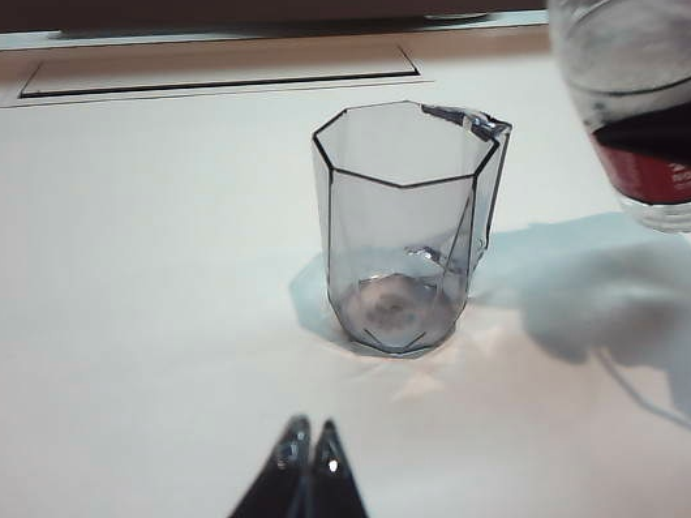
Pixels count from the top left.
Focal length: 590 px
Query: What is the projected distance from the fingertips to the bottle along the approach direction?
Result: 0.175 metres
Query: What direction, left or right, puts the gripper in line with the bottle?
Result: right
Query: Up or down, in the image from the gripper's camera, to point the fingers at the bottle?
Result: up
